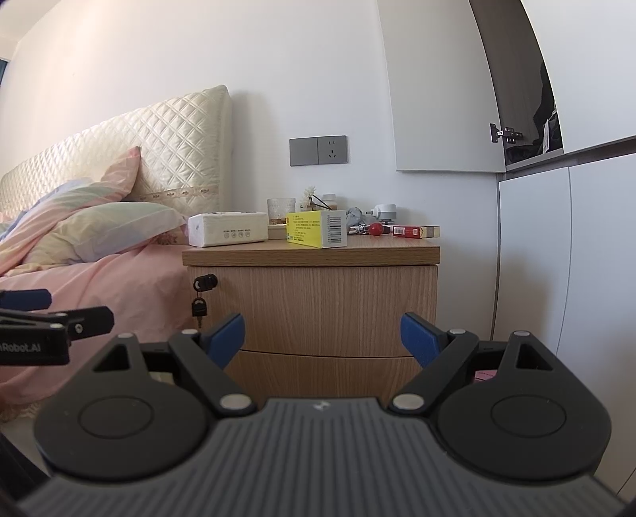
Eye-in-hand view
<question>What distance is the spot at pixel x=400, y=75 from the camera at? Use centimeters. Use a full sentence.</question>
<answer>From where the picture was taken, the spot at pixel x=400, y=75 is about 77.1 cm away.</answer>
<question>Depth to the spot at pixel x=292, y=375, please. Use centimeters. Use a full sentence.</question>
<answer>Relative to the camera, the spot at pixel x=292, y=375 sits at a depth of 44.8 cm.</answer>
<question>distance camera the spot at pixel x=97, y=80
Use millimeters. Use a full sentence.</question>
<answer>From where the picture was taken, the spot at pixel x=97, y=80 is about 931 mm away.</answer>
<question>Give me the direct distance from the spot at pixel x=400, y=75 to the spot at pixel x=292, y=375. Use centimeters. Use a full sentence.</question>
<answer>The straight-line distance between the spot at pixel x=400, y=75 and the spot at pixel x=292, y=375 is 84.7 cm.</answer>
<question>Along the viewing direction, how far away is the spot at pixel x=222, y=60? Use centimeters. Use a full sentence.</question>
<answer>The spot at pixel x=222, y=60 is at a depth of 85.5 cm.</answer>
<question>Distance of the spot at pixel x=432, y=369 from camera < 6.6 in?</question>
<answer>yes</answer>
